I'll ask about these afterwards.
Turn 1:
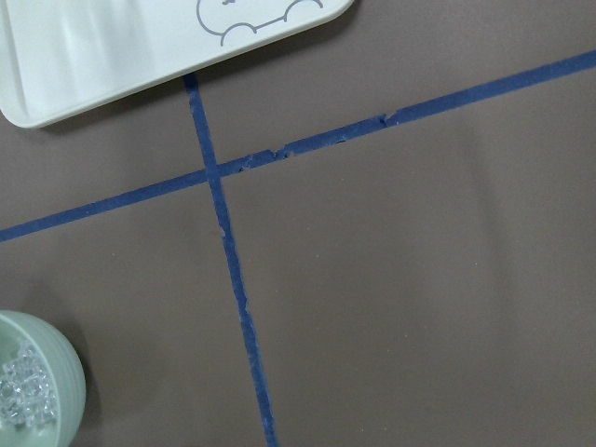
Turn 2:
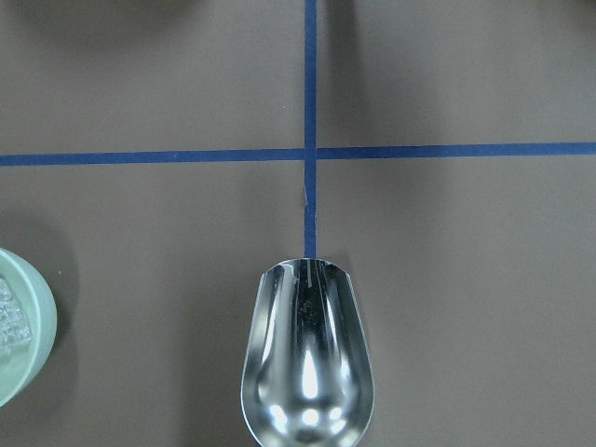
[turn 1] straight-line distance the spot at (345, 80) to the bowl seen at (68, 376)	11.5 inches
